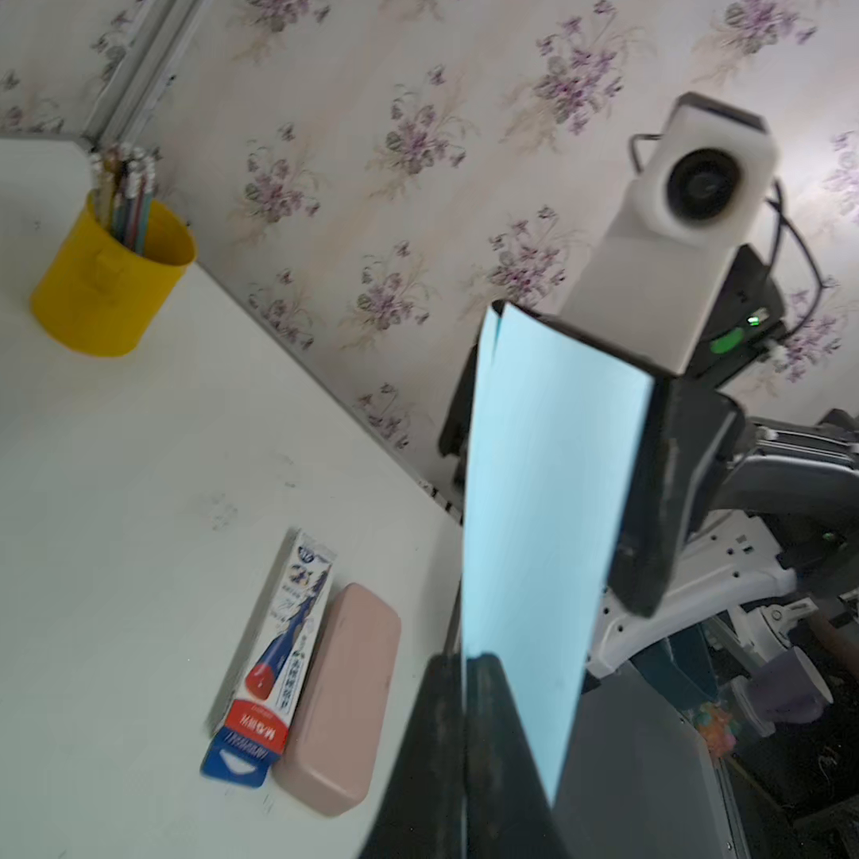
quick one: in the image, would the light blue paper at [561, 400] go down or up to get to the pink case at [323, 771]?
down
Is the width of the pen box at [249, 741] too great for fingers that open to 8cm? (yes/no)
no
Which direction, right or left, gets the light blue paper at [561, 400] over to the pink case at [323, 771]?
left
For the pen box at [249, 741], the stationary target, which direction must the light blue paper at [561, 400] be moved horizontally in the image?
left
